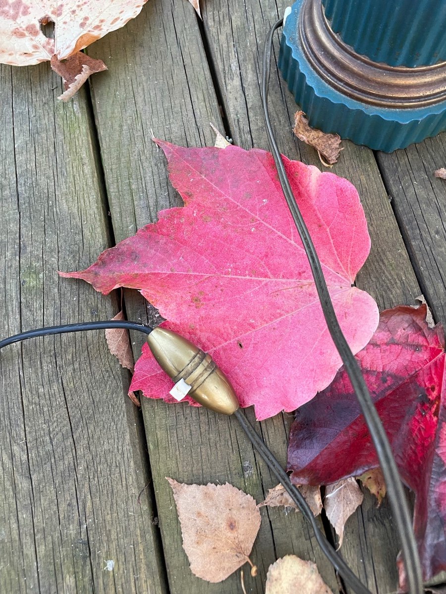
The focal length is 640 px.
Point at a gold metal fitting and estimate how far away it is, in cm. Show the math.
Pixel: (193, 371)
Endpoints: (151, 331), (236, 410)
Span in pixels = sqrt((236 - 151)**2 + (410 - 331)**2) = 116 px
Actual span ~ 6.1 cm
Depth = focal length * actual span / span in pixels = 640 * 6.1 / 116 = 33.7 cm
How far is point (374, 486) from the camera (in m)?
0.348
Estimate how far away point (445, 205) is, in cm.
40.4
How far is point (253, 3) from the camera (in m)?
0.455
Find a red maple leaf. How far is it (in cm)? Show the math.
Pixel: (247, 273)
Endpoints: (157, 140), (335, 373)
Span in pixels = sqrt((335 - 157)**2 + (373 - 140)**2) = 293 px
Actual span ~ 16.6 cm
Depth = focal length * actual span / span in pixels = 640 * 16.6 / 293 = 36.3 cm
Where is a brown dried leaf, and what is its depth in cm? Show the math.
Pixel: (216, 526)
Endpoints: (204, 485), (229, 574)
Span in pixels = sqrt((229 - 204)**2 + (574 - 485)**2) = 92 px
Actual span ~ 5.0 cm
Depth = focal length * actual span / span in pixels = 640 * 5.0 / 92 = 34.8 cm
